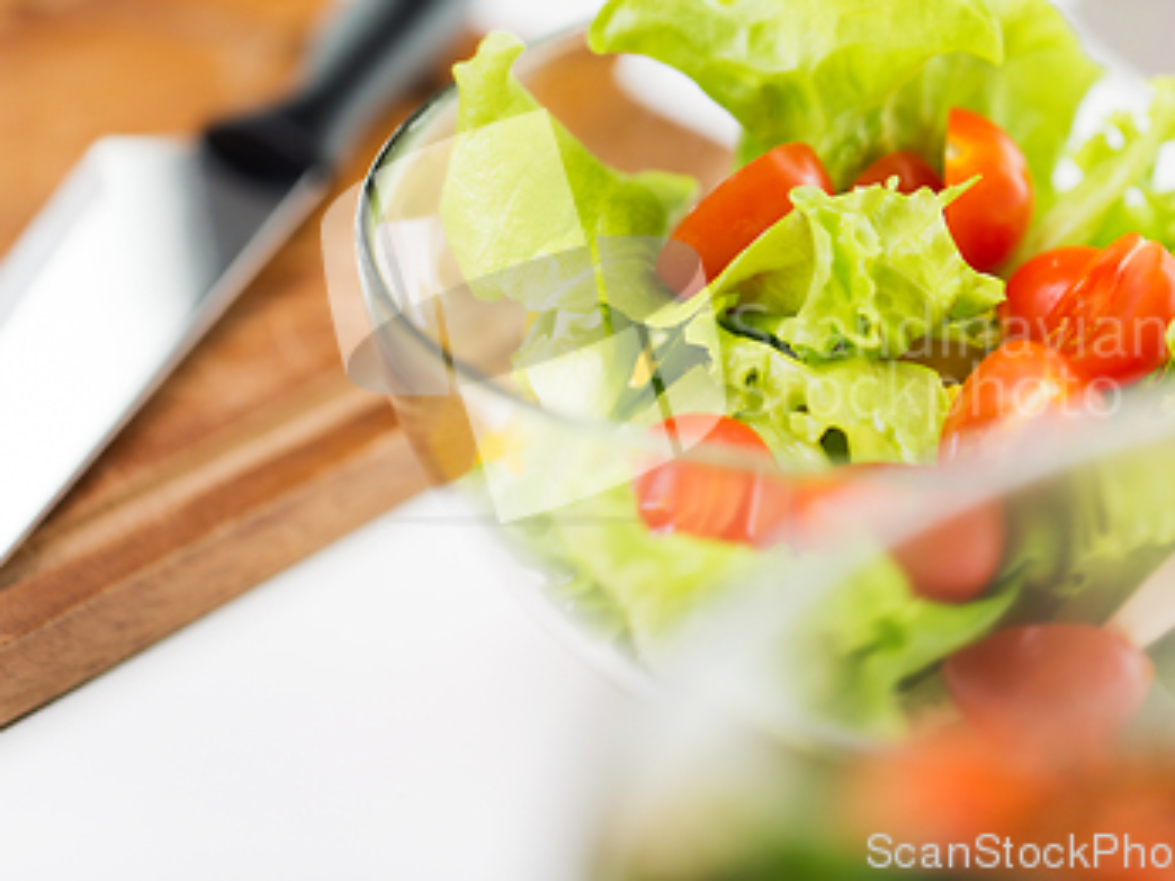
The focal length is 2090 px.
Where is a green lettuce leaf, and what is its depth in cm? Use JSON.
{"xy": [703, 572], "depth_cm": 28.1}
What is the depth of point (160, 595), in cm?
41.6
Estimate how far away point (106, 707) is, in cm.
39.7
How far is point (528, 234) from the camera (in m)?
0.363
